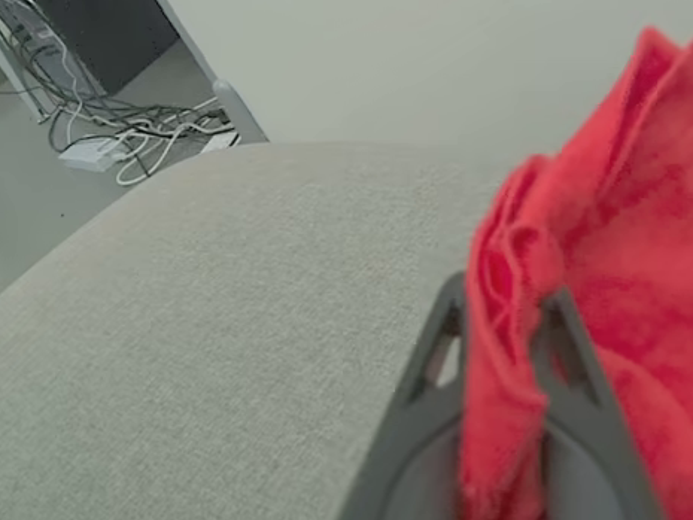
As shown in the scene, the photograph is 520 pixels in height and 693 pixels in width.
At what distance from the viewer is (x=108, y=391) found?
0.381 metres

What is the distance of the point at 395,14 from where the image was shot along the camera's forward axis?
773 mm

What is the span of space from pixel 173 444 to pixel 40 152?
79.01 inches

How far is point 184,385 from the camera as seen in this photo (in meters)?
0.353

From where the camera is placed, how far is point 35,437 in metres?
0.380

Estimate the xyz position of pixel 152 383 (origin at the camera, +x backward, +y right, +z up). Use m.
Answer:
(-0.366, -0.087, -0.057)

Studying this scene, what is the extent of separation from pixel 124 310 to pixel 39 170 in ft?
5.860

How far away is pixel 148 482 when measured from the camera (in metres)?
0.313

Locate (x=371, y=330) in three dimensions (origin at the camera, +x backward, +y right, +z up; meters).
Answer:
(-0.318, 0.011, -0.029)

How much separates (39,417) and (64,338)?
0.214ft

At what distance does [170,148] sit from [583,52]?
1.256m

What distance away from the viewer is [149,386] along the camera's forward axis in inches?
14.36

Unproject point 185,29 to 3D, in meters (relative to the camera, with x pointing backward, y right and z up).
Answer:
(-1.082, -0.218, 0.324)

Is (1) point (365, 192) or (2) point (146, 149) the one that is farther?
(2) point (146, 149)

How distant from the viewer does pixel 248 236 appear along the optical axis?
1.464 feet

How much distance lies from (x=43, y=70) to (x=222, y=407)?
1.939m

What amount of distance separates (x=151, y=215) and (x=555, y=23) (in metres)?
0.379

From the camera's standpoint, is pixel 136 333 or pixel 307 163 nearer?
pixel 136 333

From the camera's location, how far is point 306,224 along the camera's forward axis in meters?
0.429

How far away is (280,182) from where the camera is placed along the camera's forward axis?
1.666 ft

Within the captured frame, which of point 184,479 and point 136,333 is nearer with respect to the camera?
point 184,479

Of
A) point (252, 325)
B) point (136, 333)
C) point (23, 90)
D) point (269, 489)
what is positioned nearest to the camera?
point (269, 489)

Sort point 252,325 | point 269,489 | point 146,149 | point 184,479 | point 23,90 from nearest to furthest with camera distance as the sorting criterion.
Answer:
point 269,489 < point 184,479 < point 252,325 < point 146,149 < point 23,90
